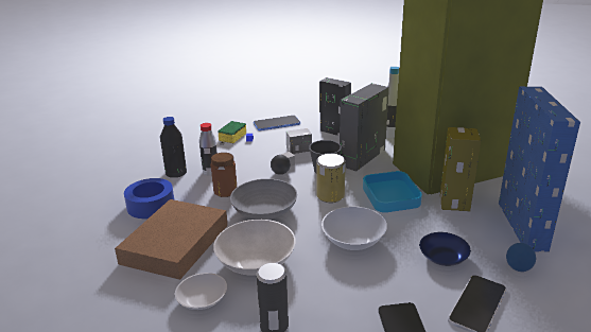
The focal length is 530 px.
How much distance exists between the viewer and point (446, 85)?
4.125ft

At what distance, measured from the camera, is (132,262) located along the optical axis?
1.178 meters

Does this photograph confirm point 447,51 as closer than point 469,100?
Yes

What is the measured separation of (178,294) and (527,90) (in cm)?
87.4

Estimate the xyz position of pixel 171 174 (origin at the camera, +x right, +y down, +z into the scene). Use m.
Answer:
(-0.341, 0.022, 1.518)

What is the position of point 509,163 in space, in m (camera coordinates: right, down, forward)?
(0.528, -0.005, 1.267)

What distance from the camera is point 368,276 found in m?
1.131

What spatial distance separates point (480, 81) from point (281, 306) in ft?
2.441

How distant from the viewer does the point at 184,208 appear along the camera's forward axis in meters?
1.303

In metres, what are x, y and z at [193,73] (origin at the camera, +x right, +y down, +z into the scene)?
(-0.427, -0.392, 2.292)

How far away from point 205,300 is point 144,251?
0.180 m

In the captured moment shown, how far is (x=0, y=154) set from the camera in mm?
1674

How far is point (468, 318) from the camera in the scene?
3.284 feet

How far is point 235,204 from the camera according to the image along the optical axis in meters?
1.348

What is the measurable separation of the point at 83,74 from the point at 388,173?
1.468 meters

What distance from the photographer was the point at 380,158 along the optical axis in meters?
1.590

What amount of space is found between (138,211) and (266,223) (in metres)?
0.332

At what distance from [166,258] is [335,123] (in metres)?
0.775

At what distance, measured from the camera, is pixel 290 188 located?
138.8cm
